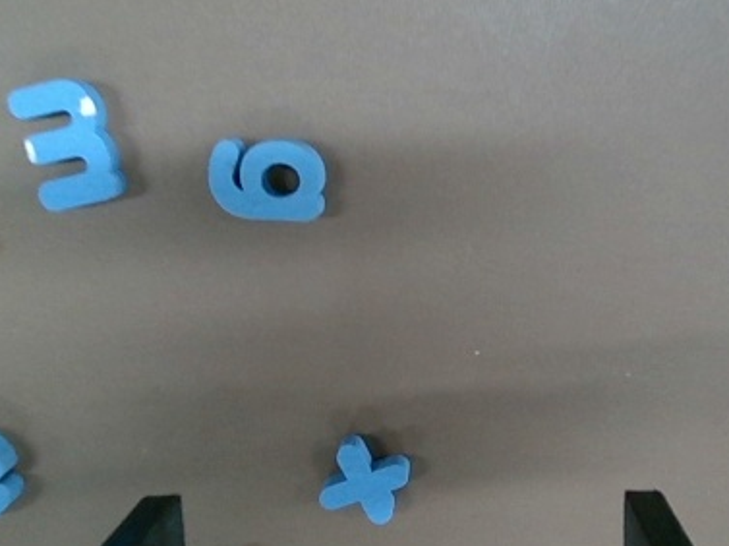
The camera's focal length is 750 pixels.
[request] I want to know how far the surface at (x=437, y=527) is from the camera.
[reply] 9.9 inches.
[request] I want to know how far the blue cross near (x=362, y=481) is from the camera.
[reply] 9.6 inches.
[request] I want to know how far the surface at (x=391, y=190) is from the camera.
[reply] 8.9 inches.
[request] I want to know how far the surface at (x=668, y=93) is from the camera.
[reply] 8.2 inches.
